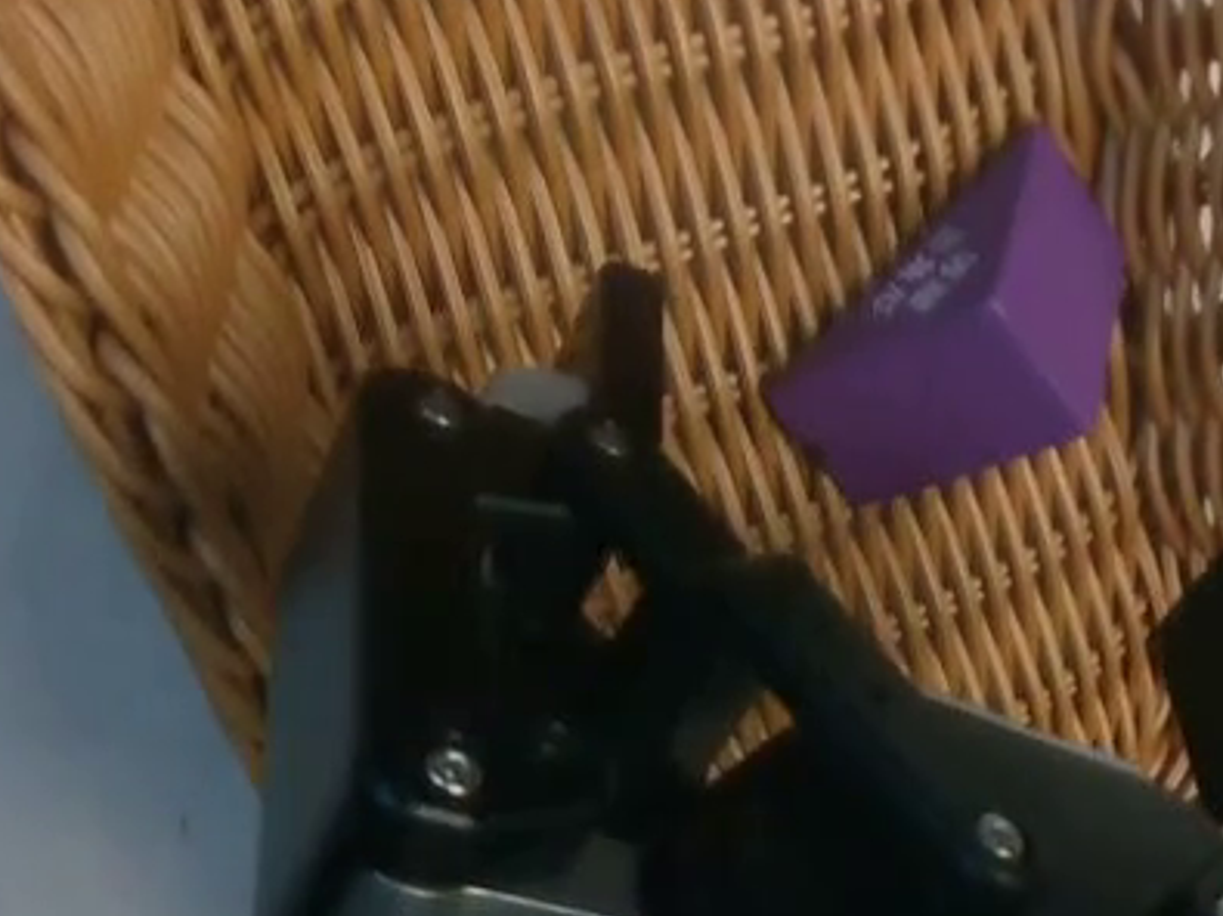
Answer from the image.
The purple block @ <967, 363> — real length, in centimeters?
6
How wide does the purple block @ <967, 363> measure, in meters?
0.04
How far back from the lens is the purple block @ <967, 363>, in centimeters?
28
